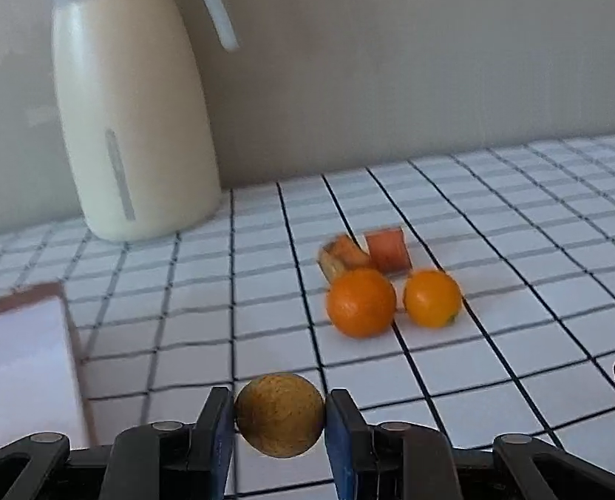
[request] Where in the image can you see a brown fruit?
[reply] (279,416)
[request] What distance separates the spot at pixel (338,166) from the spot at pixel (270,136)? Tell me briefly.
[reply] approx 8.1 centimeters
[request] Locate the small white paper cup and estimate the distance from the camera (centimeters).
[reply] I don't see any small white paper cup in this image.
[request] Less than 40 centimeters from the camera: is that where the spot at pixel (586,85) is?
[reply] No
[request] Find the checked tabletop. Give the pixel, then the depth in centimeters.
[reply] (562,233), 40.0 centimeters
